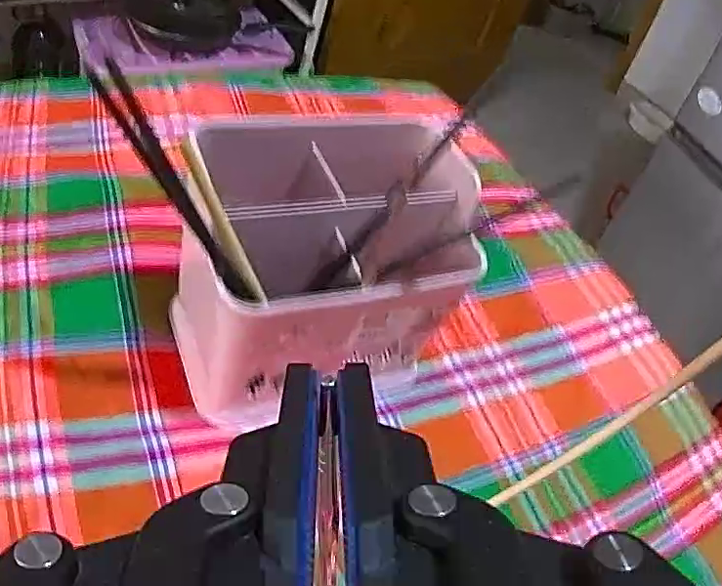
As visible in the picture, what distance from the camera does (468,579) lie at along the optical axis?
70 millimetres

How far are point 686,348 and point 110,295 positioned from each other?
122.5 centimetres

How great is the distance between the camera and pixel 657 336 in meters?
0.483

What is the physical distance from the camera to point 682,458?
1.324ft

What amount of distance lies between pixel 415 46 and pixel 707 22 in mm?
1682

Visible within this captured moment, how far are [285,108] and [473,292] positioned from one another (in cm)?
27.0

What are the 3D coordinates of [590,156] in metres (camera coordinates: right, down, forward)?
(0.943, -0.535, 2.283)

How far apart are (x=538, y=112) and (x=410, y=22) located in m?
0.904

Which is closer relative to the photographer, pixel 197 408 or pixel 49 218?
pixel 197 408

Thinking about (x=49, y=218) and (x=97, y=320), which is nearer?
(x=97, y=320)

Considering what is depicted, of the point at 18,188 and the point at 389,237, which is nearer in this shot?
the point at 389,237

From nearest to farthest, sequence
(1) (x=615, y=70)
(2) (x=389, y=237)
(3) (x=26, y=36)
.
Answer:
1. (2) (x=389, y=237)
2. (3) (x=26, y=36)
3. (1) (x=615, y=70)

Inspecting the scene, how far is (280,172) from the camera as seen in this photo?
328mm

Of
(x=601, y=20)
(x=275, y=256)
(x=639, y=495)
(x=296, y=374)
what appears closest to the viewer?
(x=296, y=374)

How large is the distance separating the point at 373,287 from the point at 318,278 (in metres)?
0.042

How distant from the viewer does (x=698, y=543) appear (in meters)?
0.359

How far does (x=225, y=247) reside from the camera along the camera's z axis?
0.834 ft

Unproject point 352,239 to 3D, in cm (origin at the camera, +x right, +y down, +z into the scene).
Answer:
(-0.5, -2.8, 32.1)

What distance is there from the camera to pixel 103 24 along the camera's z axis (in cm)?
131.9

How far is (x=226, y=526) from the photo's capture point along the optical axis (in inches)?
3.08

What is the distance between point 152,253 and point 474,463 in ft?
0.821

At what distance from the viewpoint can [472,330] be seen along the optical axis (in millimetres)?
440

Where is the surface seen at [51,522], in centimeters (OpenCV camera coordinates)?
(-15.5, 12.1, 26.2)
